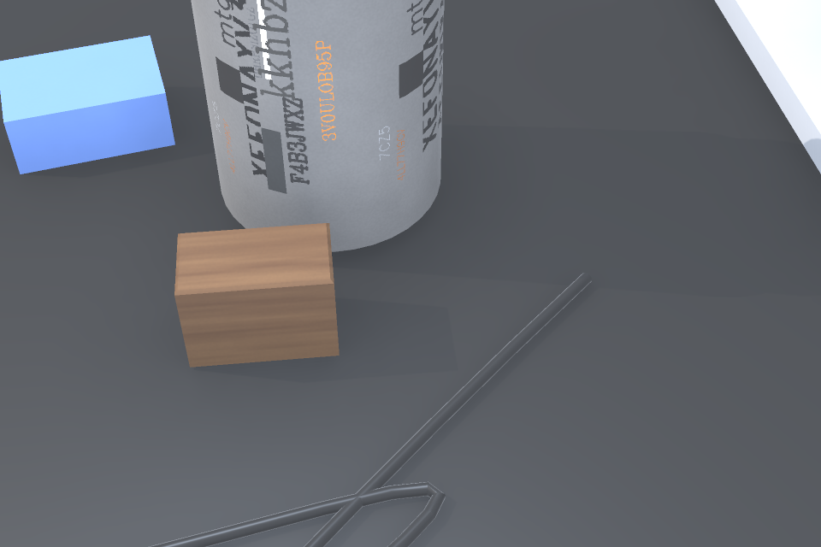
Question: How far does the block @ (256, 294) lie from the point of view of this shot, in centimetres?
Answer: Around 30.5cm

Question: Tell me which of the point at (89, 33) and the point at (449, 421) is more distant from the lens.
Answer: The point at (89, 33)

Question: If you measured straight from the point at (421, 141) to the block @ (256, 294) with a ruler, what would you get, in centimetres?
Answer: Around 6.9cm

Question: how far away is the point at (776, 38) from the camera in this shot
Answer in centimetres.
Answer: Around 41.5cm

